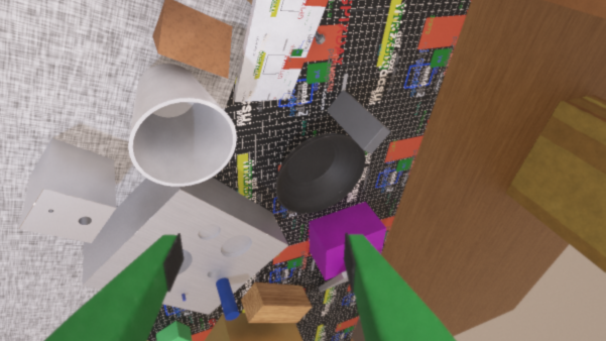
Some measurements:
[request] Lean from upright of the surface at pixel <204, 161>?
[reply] 8°.
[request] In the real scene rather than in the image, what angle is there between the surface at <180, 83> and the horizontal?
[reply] 82°.
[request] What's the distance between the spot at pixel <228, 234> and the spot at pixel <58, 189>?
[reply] 19.0 centimetres.
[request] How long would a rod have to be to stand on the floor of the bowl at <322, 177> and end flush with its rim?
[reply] 3.4 centimetres.
